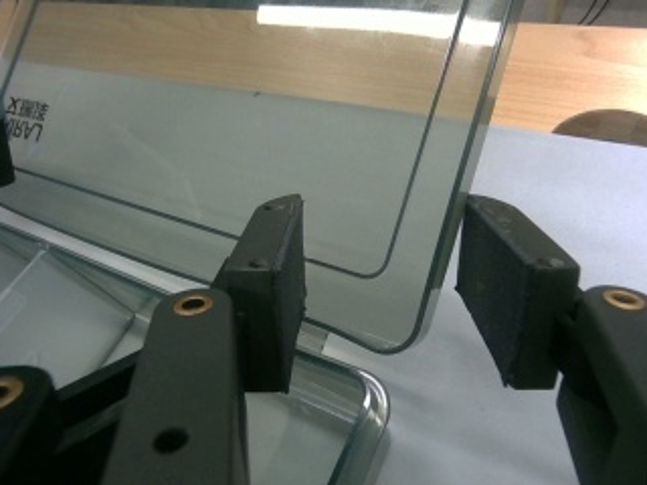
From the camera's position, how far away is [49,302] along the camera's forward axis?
0.126m

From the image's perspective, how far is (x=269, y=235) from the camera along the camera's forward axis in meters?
0.082

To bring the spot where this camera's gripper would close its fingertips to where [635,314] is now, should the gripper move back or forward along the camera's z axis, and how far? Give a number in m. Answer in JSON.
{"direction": "back", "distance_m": 0.051}

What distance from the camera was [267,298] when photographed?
72 millimetres

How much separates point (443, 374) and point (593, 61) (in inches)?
6.79

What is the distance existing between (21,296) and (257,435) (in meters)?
0.072

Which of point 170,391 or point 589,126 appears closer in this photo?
point 170,391

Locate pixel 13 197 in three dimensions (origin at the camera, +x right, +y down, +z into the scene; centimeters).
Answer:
(-13.1, -1.9, 19.4)

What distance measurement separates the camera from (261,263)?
0.074 m

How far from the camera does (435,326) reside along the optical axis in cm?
12.5

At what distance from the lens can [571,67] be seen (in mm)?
198

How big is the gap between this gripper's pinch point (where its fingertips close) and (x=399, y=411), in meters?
0.039

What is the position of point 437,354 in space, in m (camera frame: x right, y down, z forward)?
(0.032, 0.031, 0.120)

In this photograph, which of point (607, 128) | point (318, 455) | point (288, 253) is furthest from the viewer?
point (607, 128)

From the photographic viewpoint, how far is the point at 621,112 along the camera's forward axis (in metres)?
0.177

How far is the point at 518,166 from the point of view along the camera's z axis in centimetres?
14.8

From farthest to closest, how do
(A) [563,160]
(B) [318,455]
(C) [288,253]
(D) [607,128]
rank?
(D) [607,128]
(A) [563,160]
(B) [318,455]
(C) [288,253]

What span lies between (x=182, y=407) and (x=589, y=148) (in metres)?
0.151

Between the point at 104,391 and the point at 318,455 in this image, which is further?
the point at 318,455

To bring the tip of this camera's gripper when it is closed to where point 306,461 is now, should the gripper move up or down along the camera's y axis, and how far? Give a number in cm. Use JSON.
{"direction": "down", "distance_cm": 5.0}

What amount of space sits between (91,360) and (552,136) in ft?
0.567

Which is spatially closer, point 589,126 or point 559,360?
point 559,360

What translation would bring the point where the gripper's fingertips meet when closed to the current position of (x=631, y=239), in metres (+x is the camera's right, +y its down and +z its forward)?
(0.075, -0.007, 0.011)

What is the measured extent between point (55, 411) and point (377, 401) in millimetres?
49

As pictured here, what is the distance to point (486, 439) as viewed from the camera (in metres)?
0.105

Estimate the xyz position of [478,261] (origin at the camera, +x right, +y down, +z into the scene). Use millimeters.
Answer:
(32, 4, 88)

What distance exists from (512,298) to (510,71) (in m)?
0.173
